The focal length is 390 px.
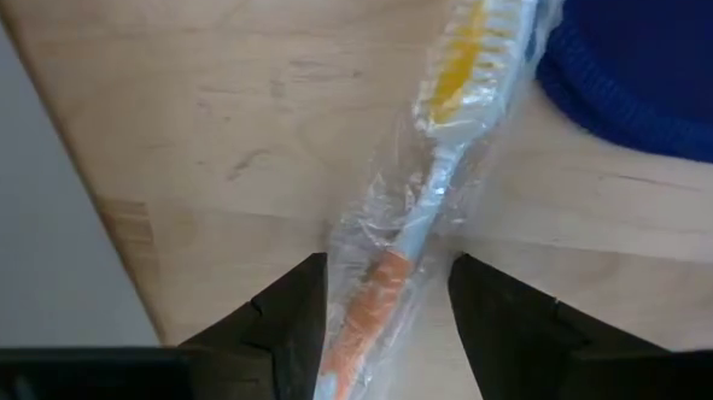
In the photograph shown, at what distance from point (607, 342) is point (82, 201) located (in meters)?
0.138

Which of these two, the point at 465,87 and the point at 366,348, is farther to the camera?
the point at 366,348

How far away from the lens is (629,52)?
0.260 ft

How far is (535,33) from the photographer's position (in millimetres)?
80

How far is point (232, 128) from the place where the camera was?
99 millimetres

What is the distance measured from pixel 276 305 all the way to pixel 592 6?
8.3cm

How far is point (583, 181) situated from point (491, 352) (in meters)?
0.047

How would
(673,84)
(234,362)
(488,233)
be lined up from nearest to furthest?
(234,362) → (673,84) → (488,233)

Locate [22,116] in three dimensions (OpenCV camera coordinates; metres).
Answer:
(-0.092, -0.023, 0.105)

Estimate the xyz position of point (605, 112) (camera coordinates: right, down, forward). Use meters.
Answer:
(0.054, -0.019, 0.086)

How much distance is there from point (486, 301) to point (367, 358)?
56 mm

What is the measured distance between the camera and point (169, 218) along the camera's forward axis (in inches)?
4.56

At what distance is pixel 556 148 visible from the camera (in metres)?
0.093

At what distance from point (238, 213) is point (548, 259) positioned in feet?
0.285

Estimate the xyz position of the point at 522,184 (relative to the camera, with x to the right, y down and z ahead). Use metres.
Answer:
(0.041, -0.004, 0.098)

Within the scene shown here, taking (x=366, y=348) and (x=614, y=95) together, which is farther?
(x=366, y=348)

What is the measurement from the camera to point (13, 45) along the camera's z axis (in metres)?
0.097

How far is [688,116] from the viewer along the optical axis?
0.085 metres

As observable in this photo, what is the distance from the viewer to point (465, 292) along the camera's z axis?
93 millimetres

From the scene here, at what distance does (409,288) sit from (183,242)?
7.0cm

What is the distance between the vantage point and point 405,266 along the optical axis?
0.105 metres

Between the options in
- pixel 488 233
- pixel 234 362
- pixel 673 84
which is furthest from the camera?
pixel 488 233

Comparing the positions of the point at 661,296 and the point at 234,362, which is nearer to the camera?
the point at 234,362
